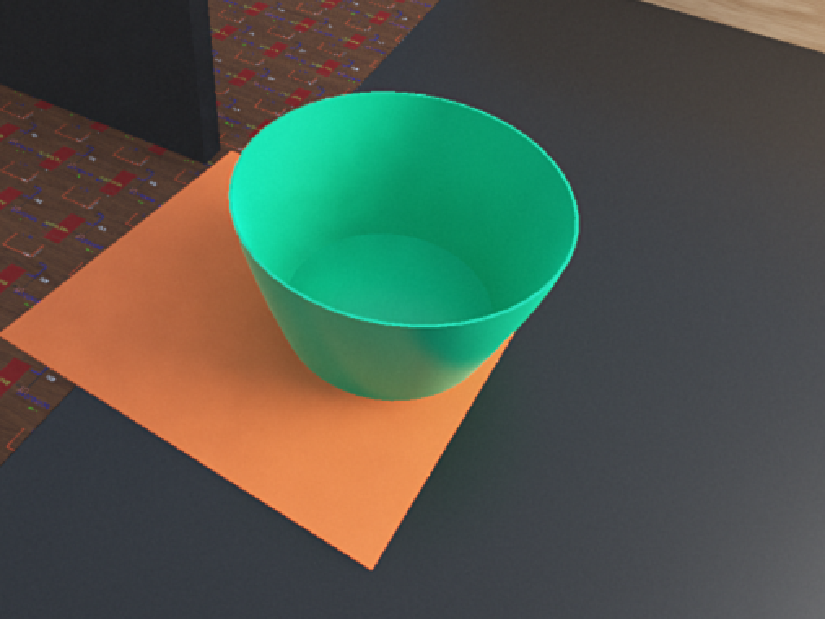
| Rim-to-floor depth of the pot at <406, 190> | 0.12 m |
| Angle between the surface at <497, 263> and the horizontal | 73 degrees |
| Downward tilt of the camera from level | 49 degrees |
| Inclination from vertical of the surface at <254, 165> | 11 degrees |
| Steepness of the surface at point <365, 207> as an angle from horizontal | 73 degrees |
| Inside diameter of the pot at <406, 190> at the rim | 0.22 m |
